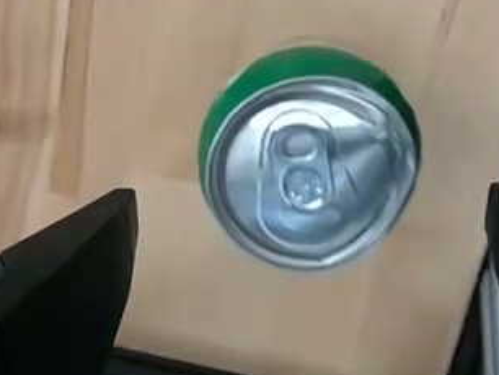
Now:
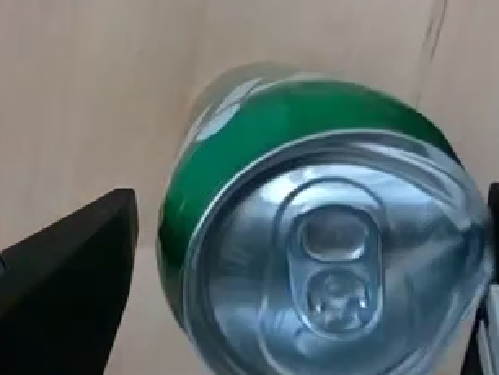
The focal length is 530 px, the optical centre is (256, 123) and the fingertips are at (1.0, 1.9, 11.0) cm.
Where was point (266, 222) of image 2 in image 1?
[257, 139]
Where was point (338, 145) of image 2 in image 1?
[302, 88]
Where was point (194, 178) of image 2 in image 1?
[216, 113]
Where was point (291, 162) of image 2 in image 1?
[272, 99]
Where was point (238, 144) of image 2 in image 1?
[242, 89]
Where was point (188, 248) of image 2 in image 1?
[209, 156]
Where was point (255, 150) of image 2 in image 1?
[249, 92]
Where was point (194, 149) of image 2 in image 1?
[221, 95]
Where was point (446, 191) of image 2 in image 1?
[370, 115]
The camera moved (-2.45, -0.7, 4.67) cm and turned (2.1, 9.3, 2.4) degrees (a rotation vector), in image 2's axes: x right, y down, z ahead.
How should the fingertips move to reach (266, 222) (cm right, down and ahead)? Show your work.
Match in image 1: (257, 139)
Lens distortion: small
Corrected for the turn = (257, 139) rotated by (-2.1, -9.3, -2.4) degrees = (171, 161)
Shift in x = 171 - 266 = -95 px
Pixels from centre = 171 - 256 = -85 px
Depth = (focal length * move right - pixels from centre * move ahead) / shift = (530 * (-2.45) - (-85) * 4.67) / (-95) = (-1298.5 - (-396.95)) / (-95) = -901.55 / (-95) = 9.5 cm
Right of the camera = (x - centre x) * depth / focal length = (266 - 256) * 9.5 / 530 = 0.2 cm
Down from the camera = (y - centre y) * depth / focal length = (222 - 123) * 9.5 / 530 = 1.8 cm
Offset = (right, down, depth) - fingertips = (0.2, 1.8, 9.5) - (1.0, 1.9, 11.0) = (-0.8, -0.1, -1.5) cm
Between the fingers? yes
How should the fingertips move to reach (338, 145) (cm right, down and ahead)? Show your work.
Match in image 1: (302, 88)
Lens distortion: small
Corrected for the turn = (302, 88) rotated by (-2.1, -9.3, -2.4) degrees = (215, 107)
Shift in x = 215 - 338 = -123 px
Pixels from centre = 215 - 256 = -41 px
Depth = (focal length * move right - pixels from centre * move ahead) / shift = (530 * (-2.45) - (-41) * 4.67) / (-123) = (-1298.5 - (-191.47)) / (-123) = -1107.03 / (-123) = 9.0 cm
Right of the camera = (x - centre x) * depth / focal length = (338 - 256) * 9.0 / 530 = 1.4 cm
Down from the camera = (y - centre y) * depth / focal length = (145 - 123) * 9.0 / 530 = 0.4 cm
Offset = (right, down, depth) - fingertips = (1.4, 0.4, 9.0) - (1.0, 1.9, 11.0) = (0.4, -1.5, -2.0) cm
Between the fingers? no
